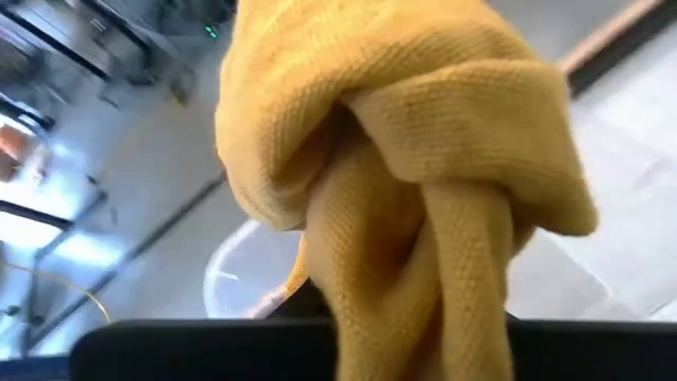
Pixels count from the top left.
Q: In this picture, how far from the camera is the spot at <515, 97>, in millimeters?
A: 59 millimeters
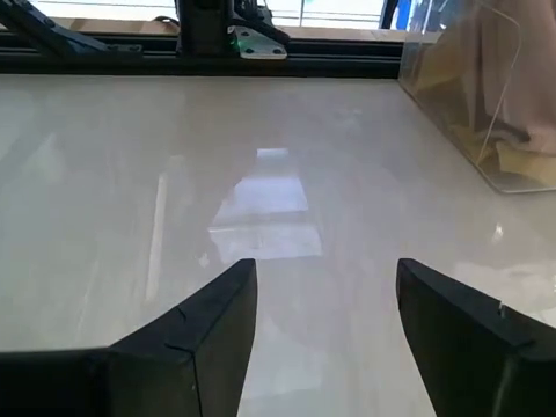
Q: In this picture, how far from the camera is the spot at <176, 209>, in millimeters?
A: 259 millimeters
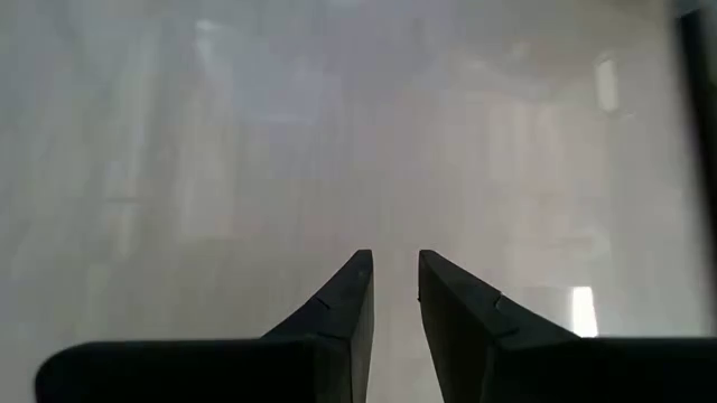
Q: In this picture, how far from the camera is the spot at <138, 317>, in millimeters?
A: 146 millimeters
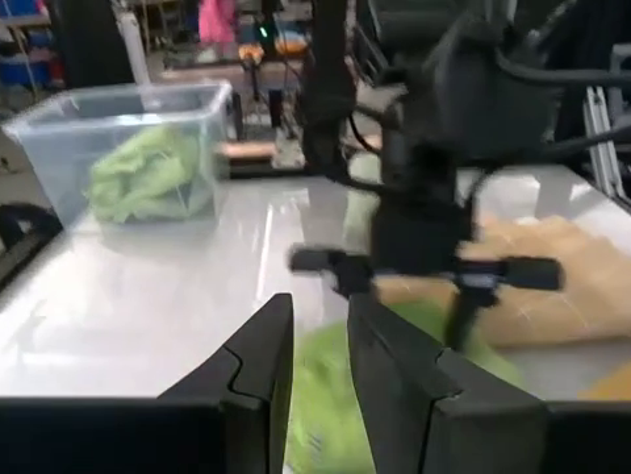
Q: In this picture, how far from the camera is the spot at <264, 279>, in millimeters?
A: 451 millimeters
